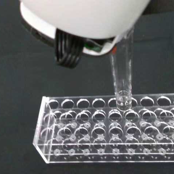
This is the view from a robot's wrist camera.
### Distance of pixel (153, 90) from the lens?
42.3 centimeters

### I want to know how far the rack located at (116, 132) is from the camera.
35.0 centimeters

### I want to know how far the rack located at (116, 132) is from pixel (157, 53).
22.1 centimeters

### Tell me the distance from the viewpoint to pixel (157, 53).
47.9 centimeters

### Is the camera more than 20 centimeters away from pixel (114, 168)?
Yes

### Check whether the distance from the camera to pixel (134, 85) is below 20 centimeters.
No

